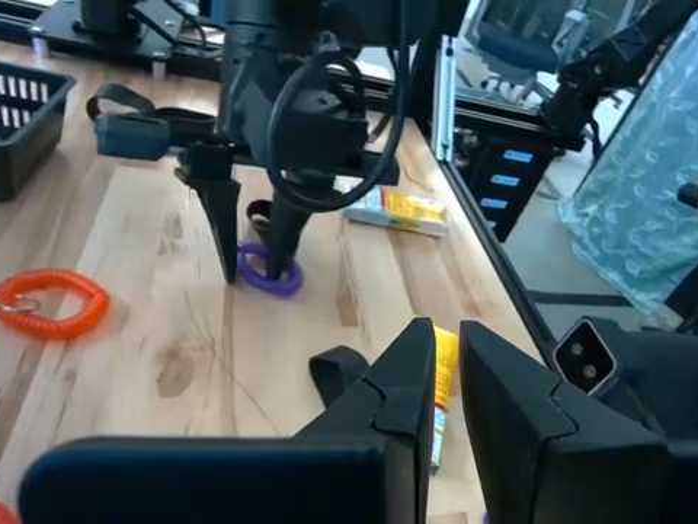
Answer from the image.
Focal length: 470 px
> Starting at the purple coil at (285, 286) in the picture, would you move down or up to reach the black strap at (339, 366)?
down
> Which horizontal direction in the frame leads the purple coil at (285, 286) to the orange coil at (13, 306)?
left
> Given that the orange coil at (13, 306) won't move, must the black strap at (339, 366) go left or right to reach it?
left
